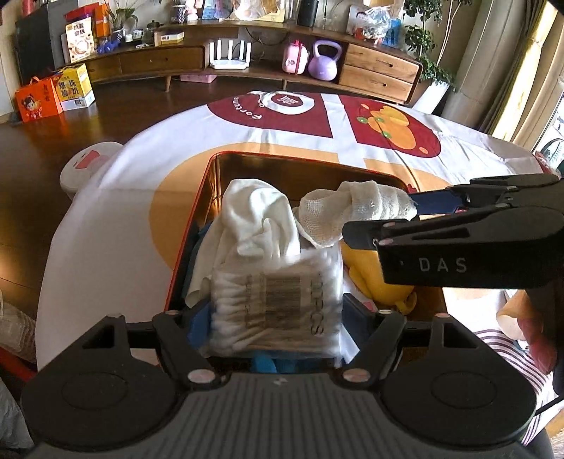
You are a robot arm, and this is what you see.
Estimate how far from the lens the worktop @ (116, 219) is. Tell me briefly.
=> The worktop @ (116, 219) lies at roughly 23.6cm from the camera.
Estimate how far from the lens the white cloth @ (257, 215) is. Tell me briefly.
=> The white cloth @ (257, 215) lies at roughly 17.6cm from the camera.
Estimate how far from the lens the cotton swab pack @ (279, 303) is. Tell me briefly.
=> The cotton swab pack @ (279, 303) lies at roughly 13.3cm from the camera.
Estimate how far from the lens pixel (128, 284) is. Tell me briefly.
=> Pixel (128, 284) lies at roughly 19.7cm from the camera.
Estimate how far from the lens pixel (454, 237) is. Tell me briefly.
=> Pixel (454, 237) lies at roughly 9.0cm from the camera.
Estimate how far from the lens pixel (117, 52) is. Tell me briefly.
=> Pixel (117, 52) lies at roughly 113.9cm from the camera.
